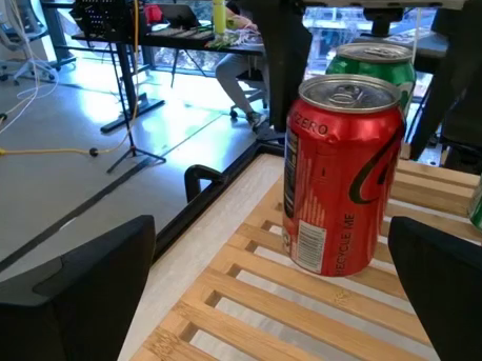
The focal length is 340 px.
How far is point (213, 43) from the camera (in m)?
2.008
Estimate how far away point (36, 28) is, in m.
3.822
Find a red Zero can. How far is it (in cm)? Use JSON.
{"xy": [345, 133], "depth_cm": 17.0}
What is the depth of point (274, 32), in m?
0.201
